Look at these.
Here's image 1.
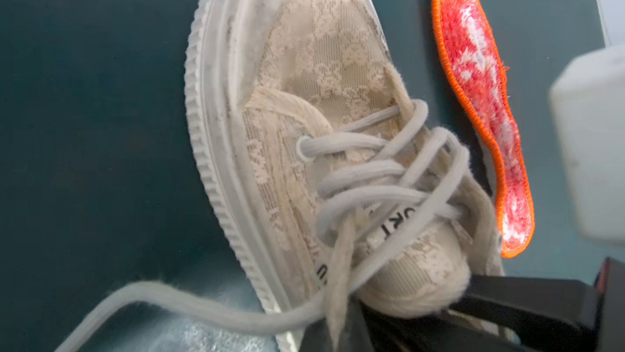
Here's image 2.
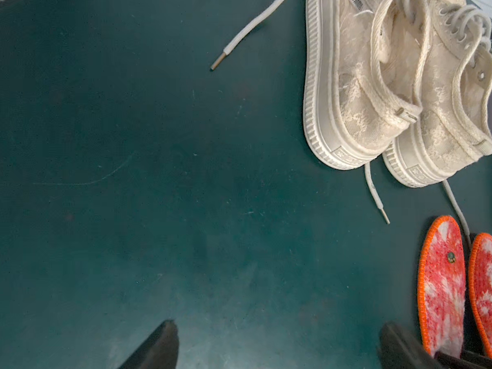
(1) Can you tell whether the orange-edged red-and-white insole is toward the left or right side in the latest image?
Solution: right
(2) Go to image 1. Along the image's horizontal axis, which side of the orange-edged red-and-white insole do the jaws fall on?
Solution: left
